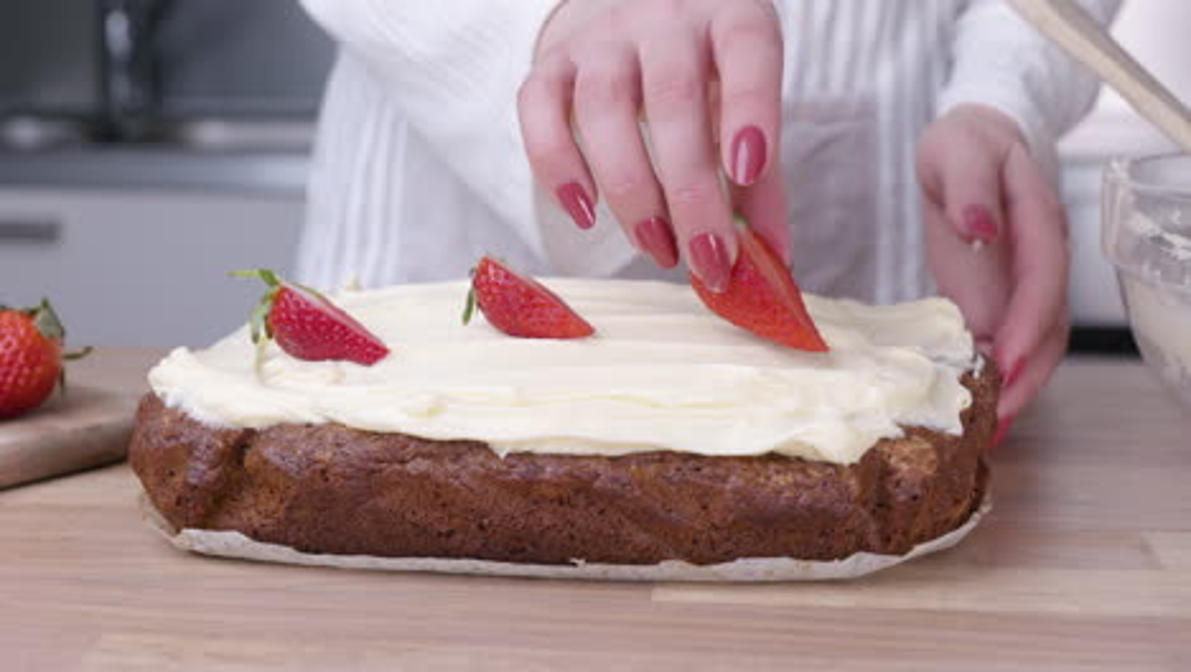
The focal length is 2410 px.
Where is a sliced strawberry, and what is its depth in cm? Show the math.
Position in the image: (309, 324)
Endpoints: (232, 273), (383, 357)
Size in pixels = sqrt((383 - 232)^2 + (357 - 273)^2) = 173 px
True size: about 5.3 cm
Depth = focal length * true size / size in pixels = 2410 * 5.3 / 173 = 73.8 cm
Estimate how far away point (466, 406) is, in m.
0.709
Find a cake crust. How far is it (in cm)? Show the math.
Position in the image: (558, 495)
Endpoints: (146, 487), (978, 502)
Size in pixels = sqrt((978 - 146)^2 + (502 - 487)^2) = 832 px
True size: about 24.3 cm
Depth = focal length * true size / size in pixels = 2410 * 24.3 / 832 = 70.4 cm
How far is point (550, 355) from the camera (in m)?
0.738
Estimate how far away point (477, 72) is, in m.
0.884
